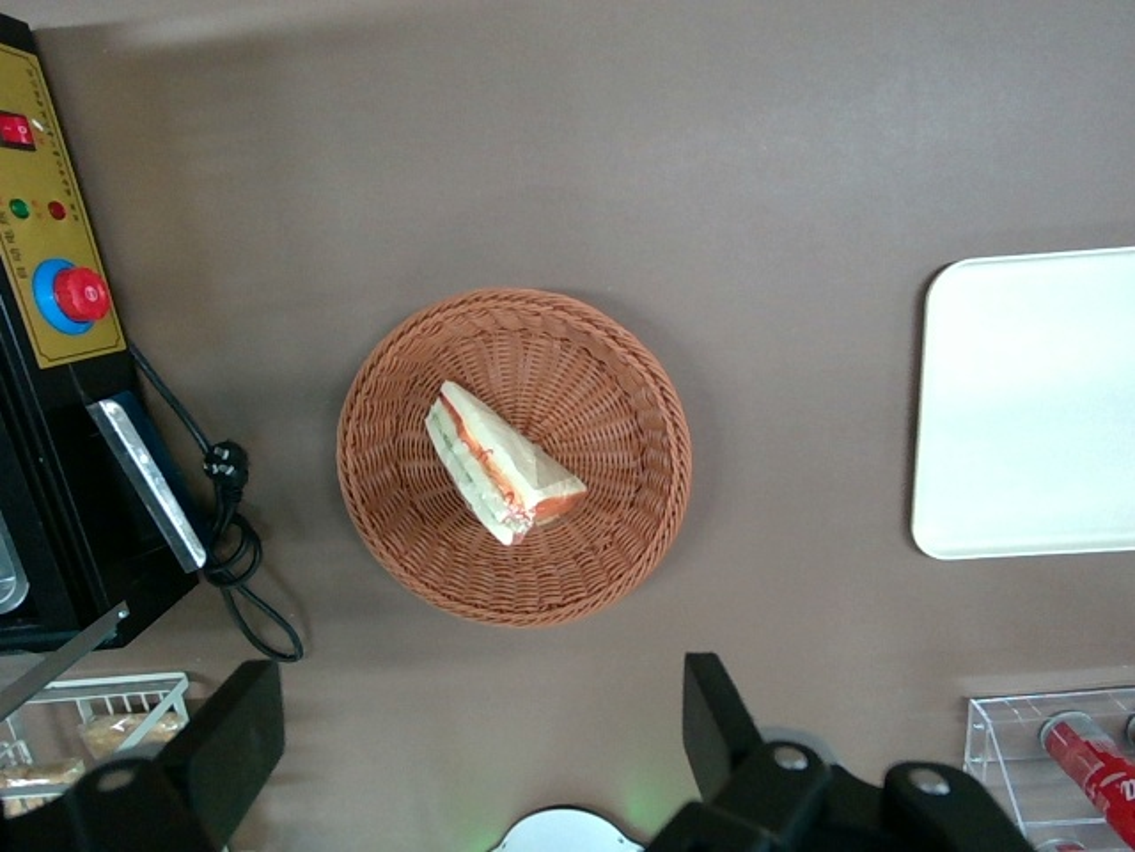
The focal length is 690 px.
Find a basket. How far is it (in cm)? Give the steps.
Location: (625, 391)
Edges: (336, 458), (690, 458)
Span in the image = 690 - 336 = 354 px
Real span ≈ 29.3 cm
Depth = focal length * real span / span in the image = 690 * 29.3 / 354 = 57.1 cm
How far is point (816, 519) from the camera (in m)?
0.626
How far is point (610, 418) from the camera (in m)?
0.598
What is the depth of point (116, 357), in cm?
59.1
